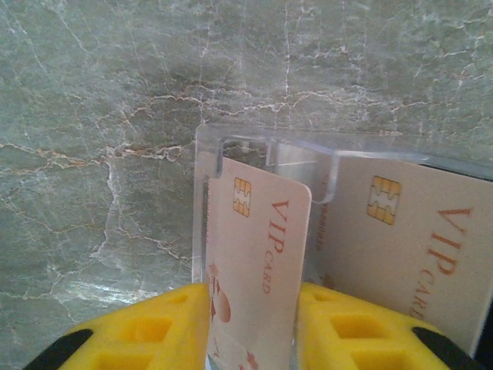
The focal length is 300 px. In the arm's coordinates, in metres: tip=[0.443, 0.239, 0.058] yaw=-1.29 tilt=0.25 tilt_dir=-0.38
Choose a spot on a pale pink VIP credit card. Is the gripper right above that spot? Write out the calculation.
Pale pink VIP credit card: at (257, 208)
Going straight down, the gripper lands at: (250, 295)
Error right in the image ≈ 0.002 m
Error up in the image ≈ 0.030 m
Image right, in the arm's axes = (cos(yaw), sin(yaw)) = (cos(-1.29), sin(-1.29)) = (0.277, -0.961)
Image up, in the arm's axes = (-sin(yaw), cos(yaw)) = (0.961, 0.277)
Move = error right * image right + error up * image up = 0.002 * (0.277, -0.961) + 0.030 * (0.961, 0.277) = (0.029, 0.006) m
New position = tip + move = (0.443, 0.239) + (0.029, 0.006) = (0.472, 0.245) m
Distance to move = sqrt(0.029^2 + 0.006^2) = 0.030 m
Lined up (within 0.02 m)? 0.030 >= 0.02, so no
